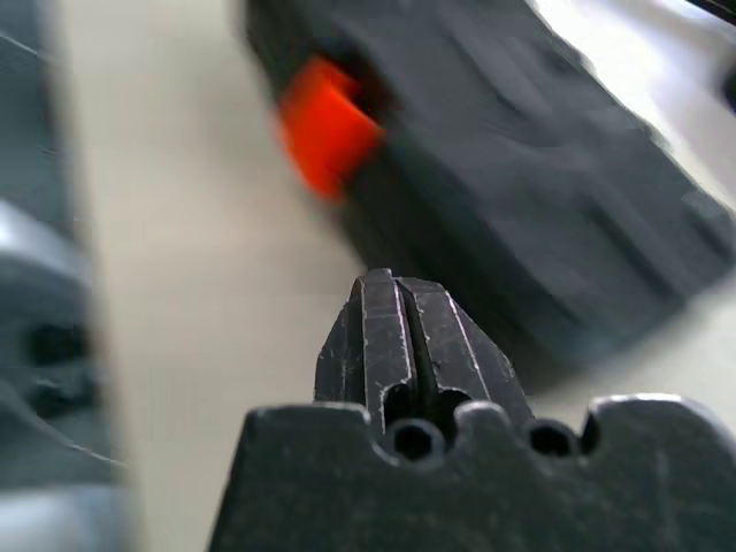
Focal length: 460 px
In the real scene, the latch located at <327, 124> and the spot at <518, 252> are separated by 8cm, point to point.
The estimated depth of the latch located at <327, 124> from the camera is 16cm.
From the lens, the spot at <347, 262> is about 19cm away.
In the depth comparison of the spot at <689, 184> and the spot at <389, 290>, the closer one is the spot at <389, 290>.
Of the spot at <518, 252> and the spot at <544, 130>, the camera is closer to the spot at <518, 252>.
